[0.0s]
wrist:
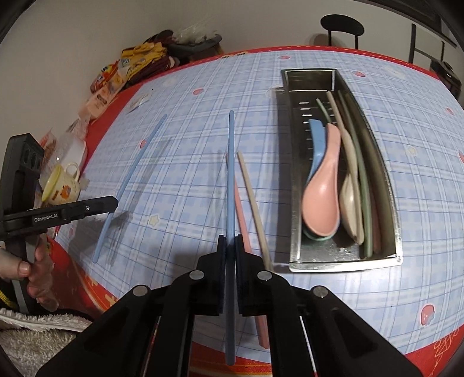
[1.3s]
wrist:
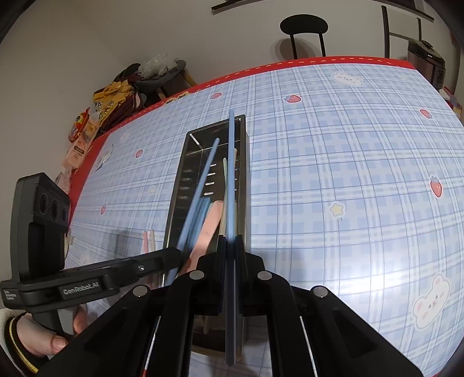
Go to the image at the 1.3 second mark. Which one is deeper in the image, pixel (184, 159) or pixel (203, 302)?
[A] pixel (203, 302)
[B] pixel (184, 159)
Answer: B
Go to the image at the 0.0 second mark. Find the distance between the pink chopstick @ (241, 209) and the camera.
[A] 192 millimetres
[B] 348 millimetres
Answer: A
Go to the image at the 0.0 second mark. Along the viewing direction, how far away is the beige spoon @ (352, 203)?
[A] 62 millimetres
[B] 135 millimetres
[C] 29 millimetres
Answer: B
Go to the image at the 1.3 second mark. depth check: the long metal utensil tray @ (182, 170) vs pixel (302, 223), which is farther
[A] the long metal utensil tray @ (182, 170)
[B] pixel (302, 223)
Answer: A
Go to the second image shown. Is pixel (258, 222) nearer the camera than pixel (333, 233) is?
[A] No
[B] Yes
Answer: A
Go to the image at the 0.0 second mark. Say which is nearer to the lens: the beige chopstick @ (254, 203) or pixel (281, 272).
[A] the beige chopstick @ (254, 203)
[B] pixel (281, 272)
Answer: B
